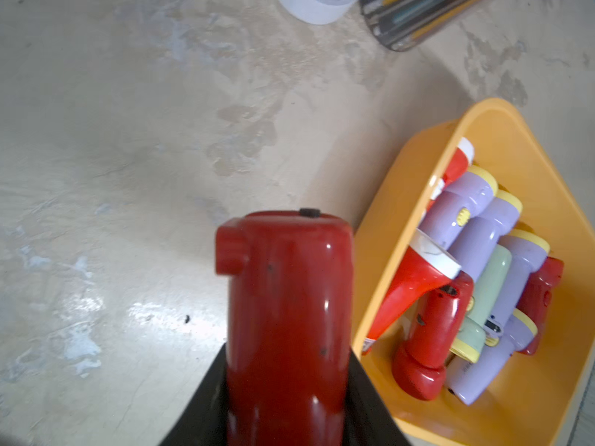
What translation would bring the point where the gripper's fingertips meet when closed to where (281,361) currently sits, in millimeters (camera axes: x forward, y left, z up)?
(-35, 2, 16)

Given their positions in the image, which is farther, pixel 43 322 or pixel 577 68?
pixel 577 68

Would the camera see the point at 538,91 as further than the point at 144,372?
Yes

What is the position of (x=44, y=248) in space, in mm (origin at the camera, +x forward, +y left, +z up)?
(150, 155, -15)

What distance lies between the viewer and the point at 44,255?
0.492 feet

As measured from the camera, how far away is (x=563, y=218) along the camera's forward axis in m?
0.263

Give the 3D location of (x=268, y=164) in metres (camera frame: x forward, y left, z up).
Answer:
(0.198, 0.024, 0.044)

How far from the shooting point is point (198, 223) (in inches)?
7.19

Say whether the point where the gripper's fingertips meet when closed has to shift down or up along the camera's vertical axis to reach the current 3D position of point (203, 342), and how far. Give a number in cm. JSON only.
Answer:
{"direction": "down", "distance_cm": 3.9}

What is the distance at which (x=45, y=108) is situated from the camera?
0.141m

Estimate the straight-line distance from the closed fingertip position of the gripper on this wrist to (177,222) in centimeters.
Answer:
12.6

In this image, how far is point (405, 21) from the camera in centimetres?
19.8

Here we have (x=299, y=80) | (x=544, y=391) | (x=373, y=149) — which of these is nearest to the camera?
(x=299, y=80)

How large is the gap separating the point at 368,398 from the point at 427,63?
11.27 inches

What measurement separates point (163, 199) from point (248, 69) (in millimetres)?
108

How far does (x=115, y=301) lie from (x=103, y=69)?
14.0cm

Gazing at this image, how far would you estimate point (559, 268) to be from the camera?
0.323m

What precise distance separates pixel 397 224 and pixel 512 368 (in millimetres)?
369

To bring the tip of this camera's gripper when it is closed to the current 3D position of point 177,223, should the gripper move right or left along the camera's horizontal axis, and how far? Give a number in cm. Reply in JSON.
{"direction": "left", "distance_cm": 8.4}

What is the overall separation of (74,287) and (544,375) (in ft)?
1.774

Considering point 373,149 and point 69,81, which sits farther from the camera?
point 373,149

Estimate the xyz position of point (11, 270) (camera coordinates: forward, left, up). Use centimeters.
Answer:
(14.5, 17.1, -2.7)

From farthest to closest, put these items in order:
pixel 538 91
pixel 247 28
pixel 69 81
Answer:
pixel 538 91, pixel 247 28, pixel 69 81

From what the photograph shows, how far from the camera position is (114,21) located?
14.8 cm

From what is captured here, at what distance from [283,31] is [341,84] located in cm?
6.0

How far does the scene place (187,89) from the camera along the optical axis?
0.553 ft

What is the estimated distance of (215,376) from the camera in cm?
6.6
